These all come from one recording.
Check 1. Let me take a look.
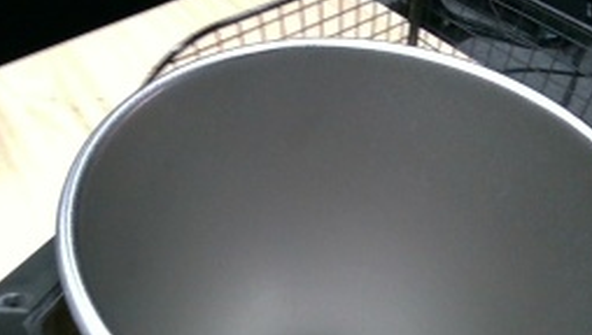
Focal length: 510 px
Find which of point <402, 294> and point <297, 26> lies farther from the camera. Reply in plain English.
Point <297, 26> is the farther one.
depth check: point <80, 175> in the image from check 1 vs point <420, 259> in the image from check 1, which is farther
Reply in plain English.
Looks like point <420, 259> in the image from check 1.
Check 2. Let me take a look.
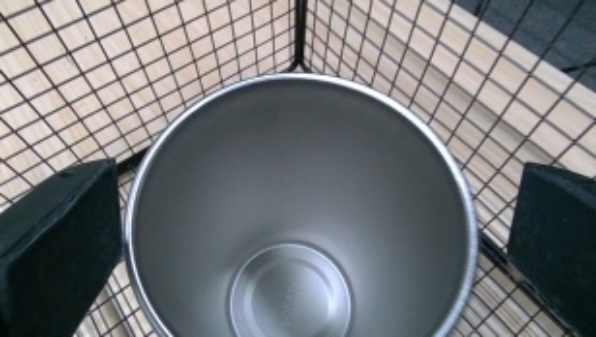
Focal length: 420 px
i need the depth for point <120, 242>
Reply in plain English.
I'd say 3.4 inches.
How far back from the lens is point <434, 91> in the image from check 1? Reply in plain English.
Its depth is about 3.8 inches.
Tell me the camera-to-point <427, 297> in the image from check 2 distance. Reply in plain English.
Close to 4.4 inches.
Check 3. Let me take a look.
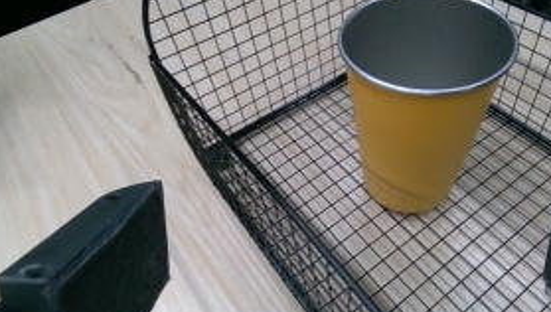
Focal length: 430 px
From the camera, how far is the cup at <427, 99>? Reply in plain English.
About 7.1 inches from the camera.
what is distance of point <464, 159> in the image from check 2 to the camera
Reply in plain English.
The camera is 10.0 inches from point <464, 159> in the image from check 2.
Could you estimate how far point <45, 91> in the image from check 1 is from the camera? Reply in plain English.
Point <45, 91> in the image from check 1 sits about 19.5 inches away.
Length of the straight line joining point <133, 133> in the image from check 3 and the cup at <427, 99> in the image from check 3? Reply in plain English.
Estimated: 10.6 inches.
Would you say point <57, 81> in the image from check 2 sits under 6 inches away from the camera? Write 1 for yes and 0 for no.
0
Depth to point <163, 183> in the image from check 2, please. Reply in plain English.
4.5 inches from the camera.
